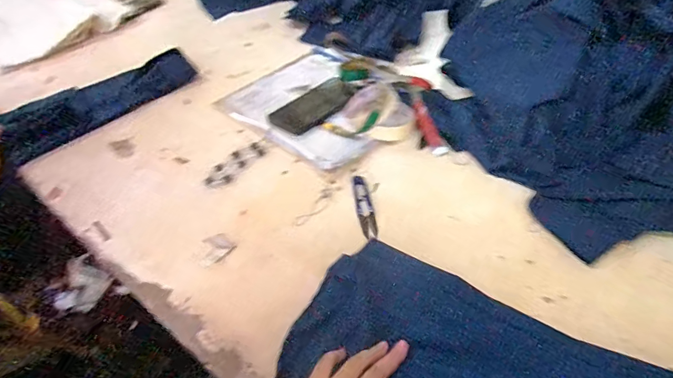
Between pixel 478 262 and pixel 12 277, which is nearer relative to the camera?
pixel 478 262

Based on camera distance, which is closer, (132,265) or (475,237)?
(475,237)

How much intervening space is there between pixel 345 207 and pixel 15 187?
1.807 ft

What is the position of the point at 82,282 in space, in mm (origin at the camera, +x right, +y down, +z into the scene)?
(-353, 131, 593)

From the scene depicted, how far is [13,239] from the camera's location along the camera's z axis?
71.6 cm

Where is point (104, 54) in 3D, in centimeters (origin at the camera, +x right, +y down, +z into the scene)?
(-54.2, -31.4, 102.1)

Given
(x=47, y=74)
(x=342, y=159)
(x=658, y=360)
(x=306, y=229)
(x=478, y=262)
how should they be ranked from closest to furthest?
1. (x=658, y=360)
2. (x=478, y=262)
3. (x=306, y=229)
4. (x=342, y=159)
5. (x=47, y=74)

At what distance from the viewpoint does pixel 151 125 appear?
2.517 ft

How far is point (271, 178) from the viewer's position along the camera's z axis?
1.993 ft

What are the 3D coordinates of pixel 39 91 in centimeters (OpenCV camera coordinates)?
(-62.8, -20.5, 92.9)

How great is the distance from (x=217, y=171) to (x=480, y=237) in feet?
1.29

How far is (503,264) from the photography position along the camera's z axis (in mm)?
447

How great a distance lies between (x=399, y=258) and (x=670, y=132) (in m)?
0.36

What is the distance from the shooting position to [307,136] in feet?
2.12

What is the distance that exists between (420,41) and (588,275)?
1.855 feet

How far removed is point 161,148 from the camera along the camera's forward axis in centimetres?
69.9

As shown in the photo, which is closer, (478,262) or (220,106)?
(478,262)

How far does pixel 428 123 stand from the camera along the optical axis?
622 millimetres

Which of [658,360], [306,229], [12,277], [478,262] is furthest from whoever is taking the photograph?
[12,277]

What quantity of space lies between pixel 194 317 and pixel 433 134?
0.41 metres

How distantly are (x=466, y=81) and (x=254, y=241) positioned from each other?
0.43 meters

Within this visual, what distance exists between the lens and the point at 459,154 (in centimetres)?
58.9

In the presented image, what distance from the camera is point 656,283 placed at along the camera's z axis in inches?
15.98
